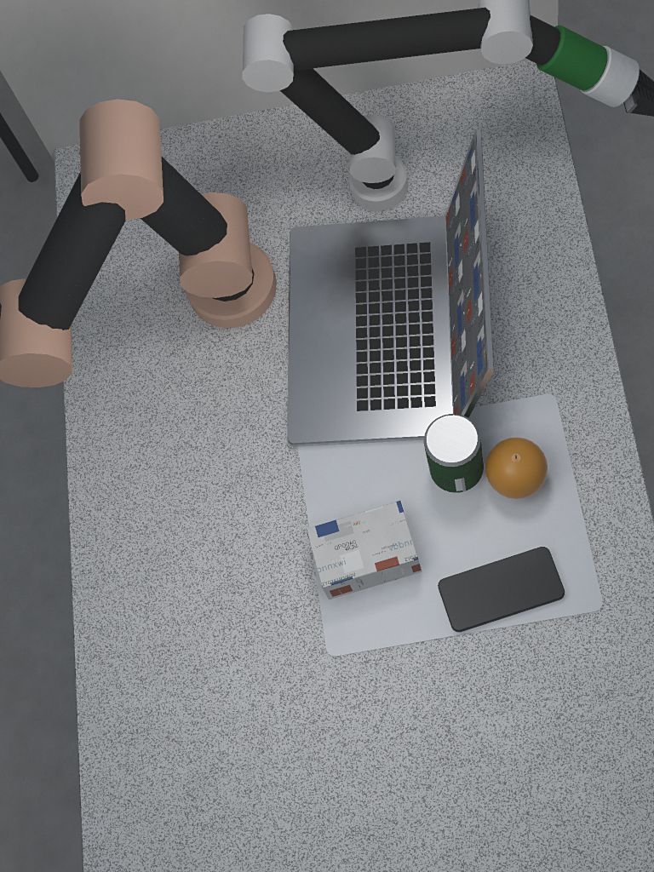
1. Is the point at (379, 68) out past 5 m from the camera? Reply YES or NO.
NO
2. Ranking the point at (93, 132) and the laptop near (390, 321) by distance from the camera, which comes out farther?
the laptop near (390, 321)
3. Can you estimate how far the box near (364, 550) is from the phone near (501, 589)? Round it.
0.2 m
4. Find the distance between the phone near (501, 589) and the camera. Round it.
1.7 m
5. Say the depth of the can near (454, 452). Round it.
1.7 m
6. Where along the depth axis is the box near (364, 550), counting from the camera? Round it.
1.7 m
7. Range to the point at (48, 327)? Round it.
1.7 m
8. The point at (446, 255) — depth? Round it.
1.9 m
